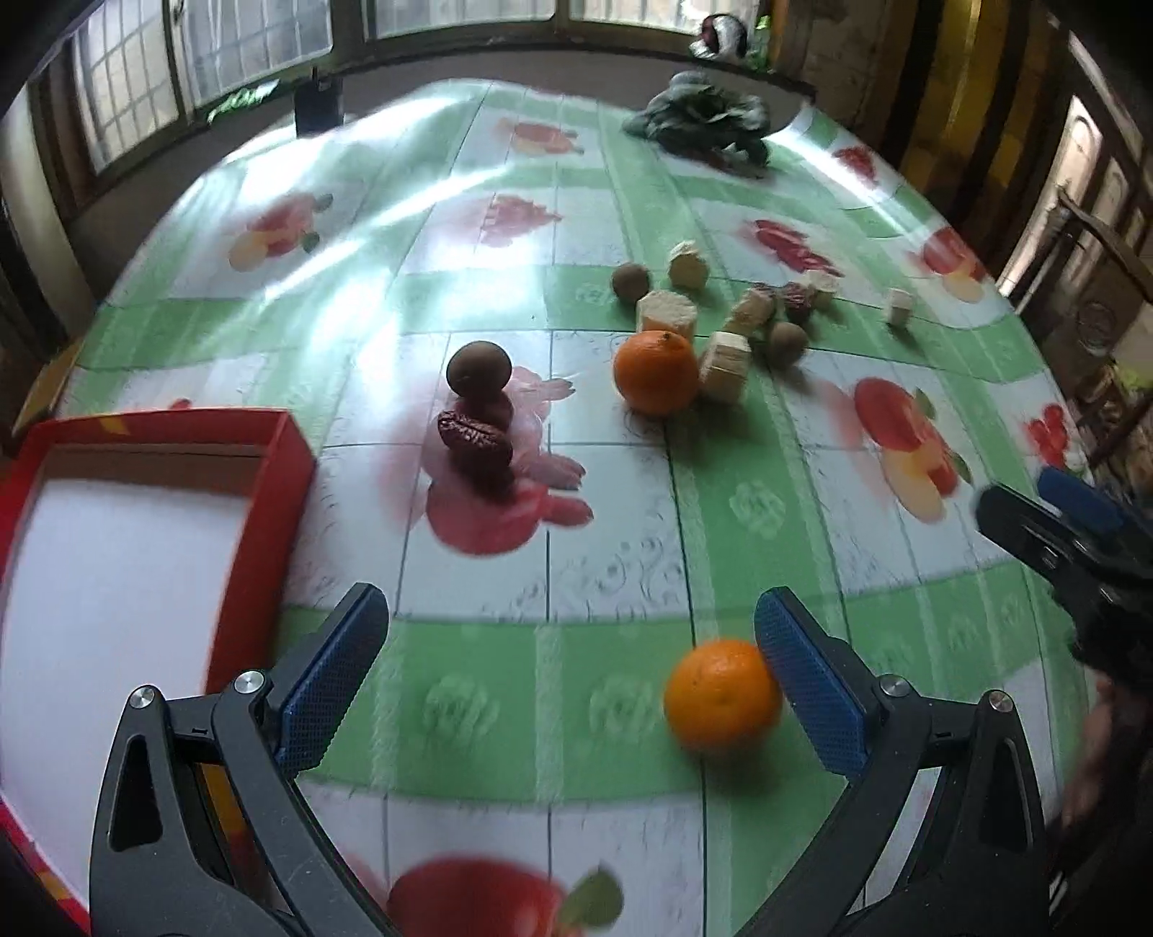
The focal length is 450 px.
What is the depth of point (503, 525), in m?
0.152
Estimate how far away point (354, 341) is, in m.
0.203
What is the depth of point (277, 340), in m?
0.205
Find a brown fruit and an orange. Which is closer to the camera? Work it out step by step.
Brown fruit: pixel (478, 372), depth ~ 16.8 cm
Orange: pixel (722, 694), depth ~ 9.8 cm
Compare the depths: 9.8 < 16.8
Closer: orange
